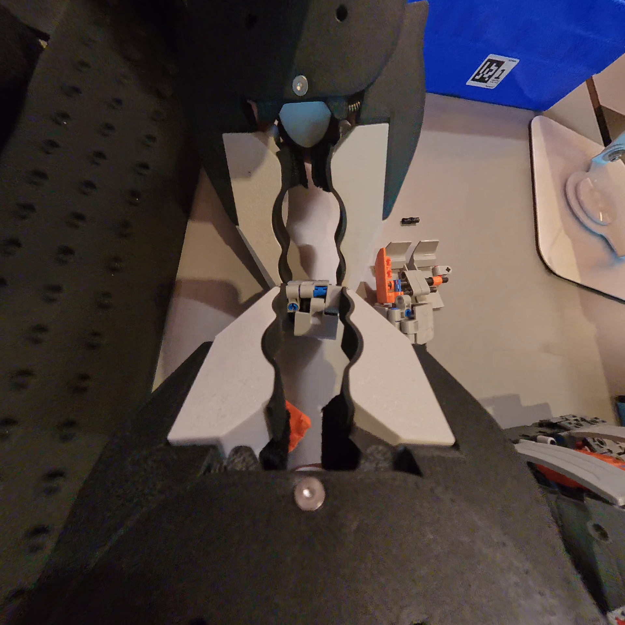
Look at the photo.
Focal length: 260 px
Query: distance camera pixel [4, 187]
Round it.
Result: 14cm
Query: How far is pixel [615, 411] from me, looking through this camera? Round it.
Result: 25cm
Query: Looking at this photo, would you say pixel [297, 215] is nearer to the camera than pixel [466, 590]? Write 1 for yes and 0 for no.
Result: 0
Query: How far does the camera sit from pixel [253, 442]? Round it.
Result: 7cm
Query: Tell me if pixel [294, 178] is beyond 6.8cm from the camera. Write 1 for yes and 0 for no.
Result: 1
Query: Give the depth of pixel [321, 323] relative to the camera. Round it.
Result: 15cm
